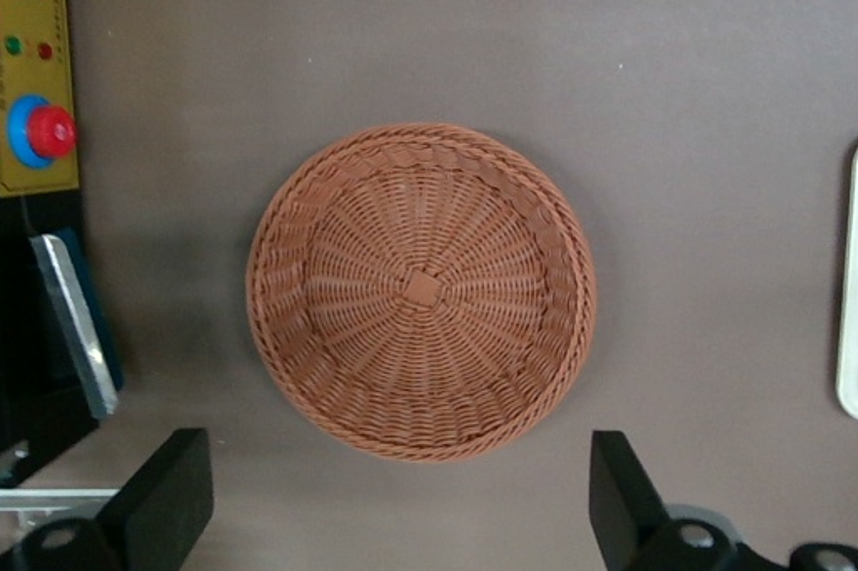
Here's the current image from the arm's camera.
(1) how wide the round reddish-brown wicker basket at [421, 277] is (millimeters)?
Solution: 290 millimeters
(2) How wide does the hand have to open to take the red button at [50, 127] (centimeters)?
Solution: 3.6 centimeters
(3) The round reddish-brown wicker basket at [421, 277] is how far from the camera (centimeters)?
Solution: 57.9 centimeters
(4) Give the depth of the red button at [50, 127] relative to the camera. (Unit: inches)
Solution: 20.4 inches
